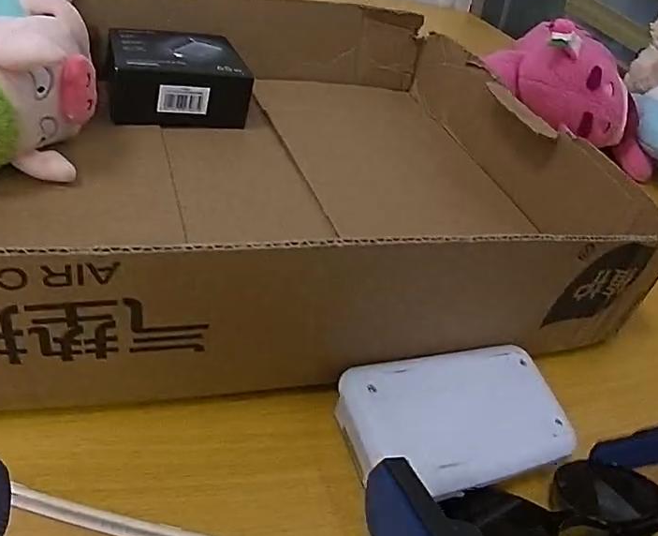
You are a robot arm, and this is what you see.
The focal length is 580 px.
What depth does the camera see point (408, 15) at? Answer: About 512 millimeters.
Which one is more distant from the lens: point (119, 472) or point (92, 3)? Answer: Point (92, 3) sits farther back.
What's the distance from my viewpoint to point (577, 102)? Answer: Roughly 530 millimeters from the viewpoint.
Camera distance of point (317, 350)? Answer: 228 millimeters from the camera.
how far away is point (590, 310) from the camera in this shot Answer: 288 millimeters.
